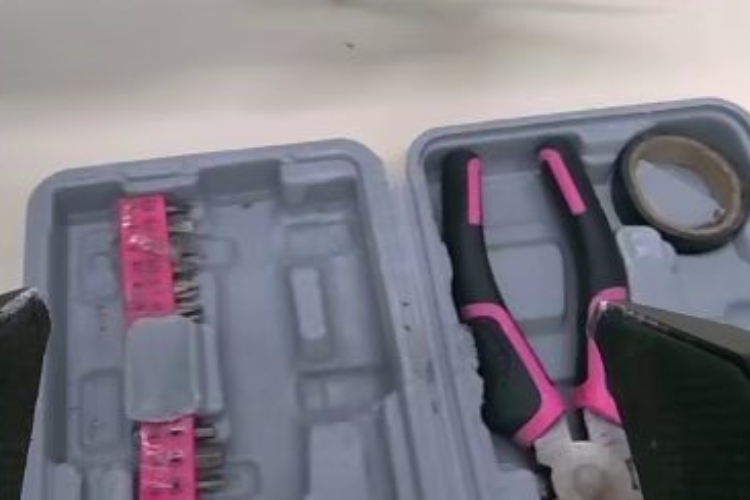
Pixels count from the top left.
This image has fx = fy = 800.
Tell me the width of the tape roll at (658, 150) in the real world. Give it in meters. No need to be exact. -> 0.04 m.
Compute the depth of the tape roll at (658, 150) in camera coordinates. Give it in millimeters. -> 265 mm.
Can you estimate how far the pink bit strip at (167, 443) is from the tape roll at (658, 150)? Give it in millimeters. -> 186 mm.
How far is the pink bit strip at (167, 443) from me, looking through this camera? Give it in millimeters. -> 225 mm.
